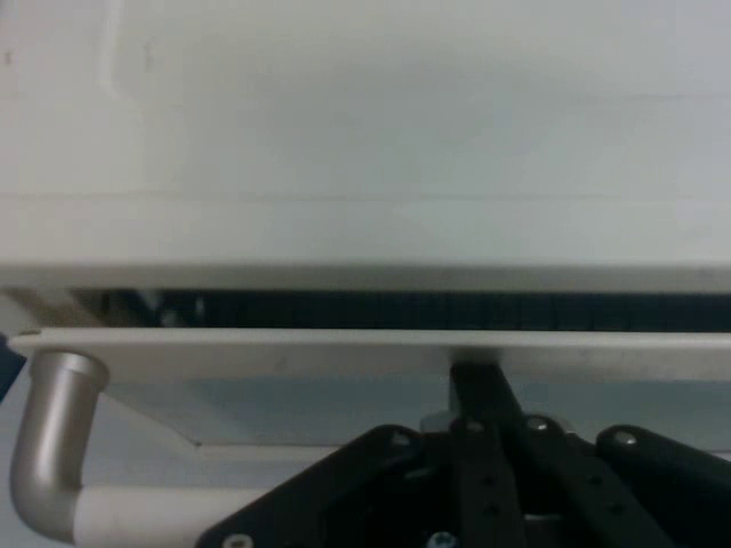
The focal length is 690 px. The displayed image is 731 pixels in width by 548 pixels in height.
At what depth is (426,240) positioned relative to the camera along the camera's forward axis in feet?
0.63

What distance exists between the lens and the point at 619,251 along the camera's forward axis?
189 millimetres

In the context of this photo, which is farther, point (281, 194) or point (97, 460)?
point (97, 460)

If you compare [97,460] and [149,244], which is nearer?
[149,244]

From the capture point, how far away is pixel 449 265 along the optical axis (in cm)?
19.0

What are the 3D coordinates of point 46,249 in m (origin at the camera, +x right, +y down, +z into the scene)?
(-0.089, -0.007, 0.194)

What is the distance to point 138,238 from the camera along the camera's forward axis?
7.69 inches

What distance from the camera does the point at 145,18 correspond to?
231 millimetres

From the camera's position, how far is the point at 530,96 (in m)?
0.21

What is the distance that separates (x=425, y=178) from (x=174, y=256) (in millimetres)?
75

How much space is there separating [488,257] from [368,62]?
7.7 cm

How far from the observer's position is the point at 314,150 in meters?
0.21

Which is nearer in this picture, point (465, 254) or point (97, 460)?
point (465, 254)

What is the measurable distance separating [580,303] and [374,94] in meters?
0.09

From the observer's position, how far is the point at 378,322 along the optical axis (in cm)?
22.3

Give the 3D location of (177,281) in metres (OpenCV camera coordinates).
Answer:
(-0.054, 0.002, 0.198)

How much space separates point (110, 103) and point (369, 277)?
3.91 inches

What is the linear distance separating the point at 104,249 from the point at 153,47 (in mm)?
74

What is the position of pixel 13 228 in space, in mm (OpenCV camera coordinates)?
(-100, -13, 197)

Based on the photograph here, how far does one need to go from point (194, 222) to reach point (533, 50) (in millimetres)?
118

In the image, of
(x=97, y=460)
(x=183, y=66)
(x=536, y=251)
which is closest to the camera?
(x=536, y=251)

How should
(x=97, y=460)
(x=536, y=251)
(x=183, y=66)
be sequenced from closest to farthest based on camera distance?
(x=536, y=251), (x=183, y=66), (x=97, y=460)

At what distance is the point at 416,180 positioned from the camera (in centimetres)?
20.1
